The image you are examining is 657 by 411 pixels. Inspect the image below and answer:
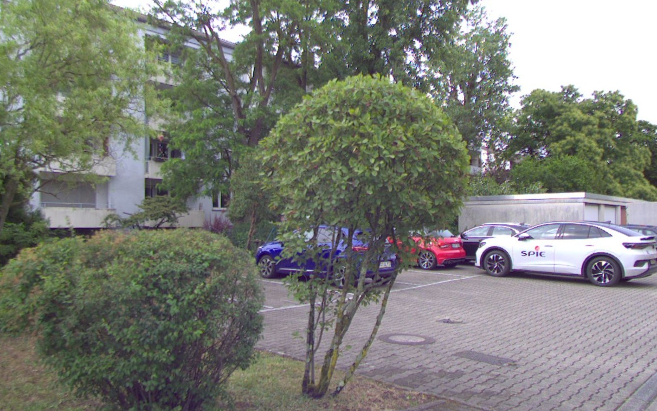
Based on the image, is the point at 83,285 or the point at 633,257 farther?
the point at 633,257

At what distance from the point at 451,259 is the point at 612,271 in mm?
4600

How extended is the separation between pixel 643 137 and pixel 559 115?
36.2 ft

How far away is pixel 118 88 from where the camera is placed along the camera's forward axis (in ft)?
25.8

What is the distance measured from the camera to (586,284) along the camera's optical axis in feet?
44.5

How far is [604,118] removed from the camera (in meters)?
47.0

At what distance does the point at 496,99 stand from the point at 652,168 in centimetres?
1926

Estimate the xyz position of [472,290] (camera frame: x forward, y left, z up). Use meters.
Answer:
(12.41, -3.27, -1.87)

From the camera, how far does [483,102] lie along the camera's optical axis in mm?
44879

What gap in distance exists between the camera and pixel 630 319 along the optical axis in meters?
8.67

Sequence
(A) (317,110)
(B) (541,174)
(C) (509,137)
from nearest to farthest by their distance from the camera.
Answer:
(A) (317,110), (B) (541,174), (C) (509,137)

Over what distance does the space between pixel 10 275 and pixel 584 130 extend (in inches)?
1961

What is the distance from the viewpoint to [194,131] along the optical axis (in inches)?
887

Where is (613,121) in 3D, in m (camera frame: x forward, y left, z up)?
(47.05, -24.17, 6.84)

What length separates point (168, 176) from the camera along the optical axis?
25099 mm

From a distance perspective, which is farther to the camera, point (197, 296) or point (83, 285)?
point (197, 296)

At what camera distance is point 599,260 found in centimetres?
1372

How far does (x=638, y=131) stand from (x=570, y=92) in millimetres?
8965

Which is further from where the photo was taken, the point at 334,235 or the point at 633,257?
the point at 633,257

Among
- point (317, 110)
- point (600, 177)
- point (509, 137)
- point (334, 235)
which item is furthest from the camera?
point (509, 137)

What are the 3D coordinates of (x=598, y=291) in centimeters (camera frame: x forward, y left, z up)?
(1226, -602, -185)

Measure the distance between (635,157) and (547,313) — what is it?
46.2 metres

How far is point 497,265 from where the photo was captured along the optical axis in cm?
1545
